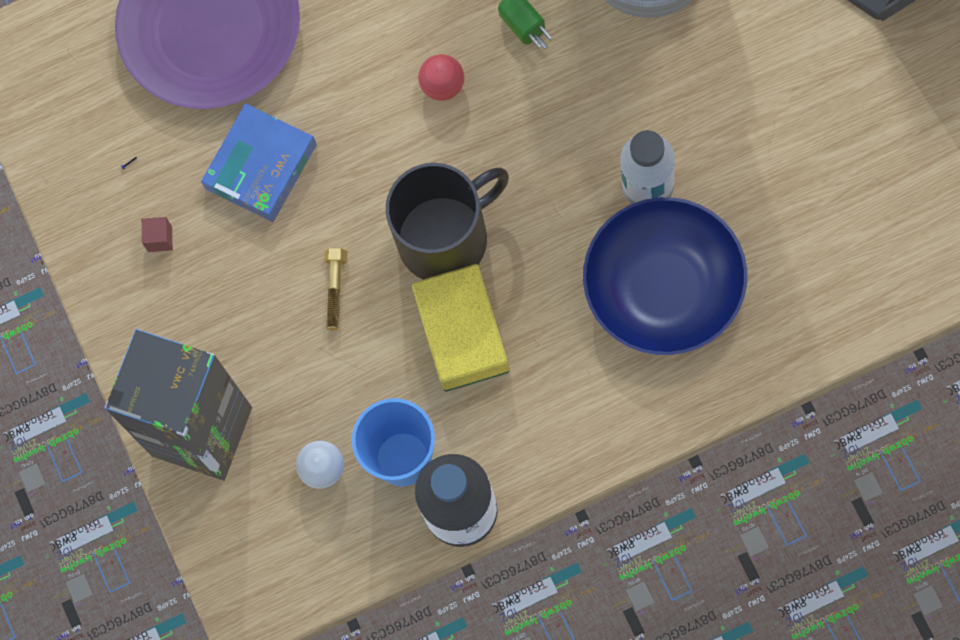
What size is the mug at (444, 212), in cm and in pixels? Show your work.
Physical span: about 9.9 cm
Edge pixels: (441, 273), (448, 165)
Apparent span = sqrt((448 - 441)^2 + (273 - 165)^2) = 108 px
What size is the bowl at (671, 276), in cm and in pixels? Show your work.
Physical span: about 14.6 cm
Edge pixels: (583, 276), (746, 276)
Apparent span = 746 - 583 = 163 px
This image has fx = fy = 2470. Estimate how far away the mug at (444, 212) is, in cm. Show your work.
Depth = focal length * physical span / apparent span = 2470 * 9.9 / 108 = 226.4 cm
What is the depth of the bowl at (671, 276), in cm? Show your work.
Depth = focal length * physical span / apparent span = 2470 * 14.6 / 163 = 221.2 cm
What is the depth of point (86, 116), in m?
2.33
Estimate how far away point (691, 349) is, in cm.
219.7
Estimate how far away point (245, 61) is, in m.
2.33
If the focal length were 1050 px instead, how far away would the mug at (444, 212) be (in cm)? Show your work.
Depth = focal length * physical span / apparent span = 1050 * 9.9 / 108 = 96.2 cm
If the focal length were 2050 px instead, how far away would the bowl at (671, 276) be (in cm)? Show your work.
Depth = focal length * physical span / apparent span = 2050 * 14.6 / 163 = 183.6 cm
